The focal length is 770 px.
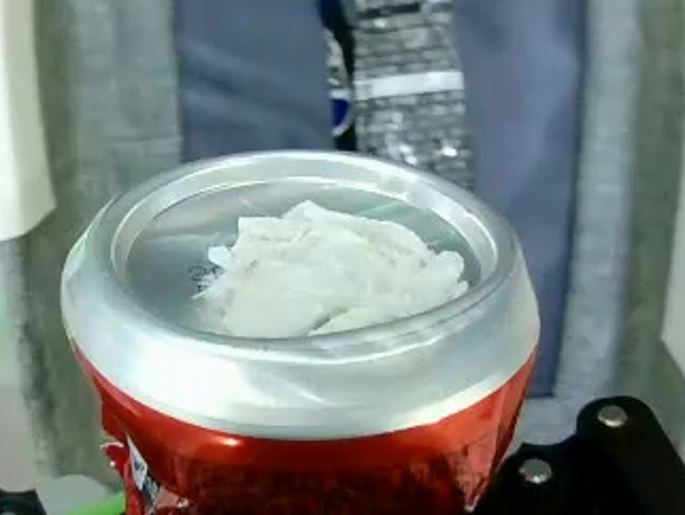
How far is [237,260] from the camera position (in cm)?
10.9

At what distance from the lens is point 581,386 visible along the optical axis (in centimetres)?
31.5

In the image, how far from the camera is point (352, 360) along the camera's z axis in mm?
90

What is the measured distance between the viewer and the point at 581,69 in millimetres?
283

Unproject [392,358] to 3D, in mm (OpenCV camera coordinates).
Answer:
(6, 12, 91)

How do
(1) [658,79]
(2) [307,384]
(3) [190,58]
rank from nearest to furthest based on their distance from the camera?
(2) [307,384] < (1) [658,79] < (3) [190,58]

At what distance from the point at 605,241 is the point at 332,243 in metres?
0.210

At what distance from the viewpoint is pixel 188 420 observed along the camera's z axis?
0.089 metres

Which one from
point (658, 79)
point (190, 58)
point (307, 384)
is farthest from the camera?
point (190, 58)

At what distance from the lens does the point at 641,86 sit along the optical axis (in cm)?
26.8

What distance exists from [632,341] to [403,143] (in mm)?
121

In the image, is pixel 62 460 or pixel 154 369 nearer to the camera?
pixel 154 369

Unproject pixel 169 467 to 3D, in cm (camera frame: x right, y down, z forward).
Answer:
(-2.1, 2.6, 9.3)

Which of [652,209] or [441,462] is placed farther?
[652,209]

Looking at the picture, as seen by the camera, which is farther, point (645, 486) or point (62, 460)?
point (62, 460)

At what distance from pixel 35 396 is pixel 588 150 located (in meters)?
0.222

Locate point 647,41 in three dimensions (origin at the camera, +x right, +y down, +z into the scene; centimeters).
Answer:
(11.2, -7.6, 25.9)

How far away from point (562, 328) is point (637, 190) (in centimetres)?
6.7

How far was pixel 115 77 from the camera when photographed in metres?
0.282

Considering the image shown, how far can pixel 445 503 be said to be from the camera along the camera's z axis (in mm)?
97

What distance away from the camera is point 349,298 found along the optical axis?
104 mm

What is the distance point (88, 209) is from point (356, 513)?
227 millimetres
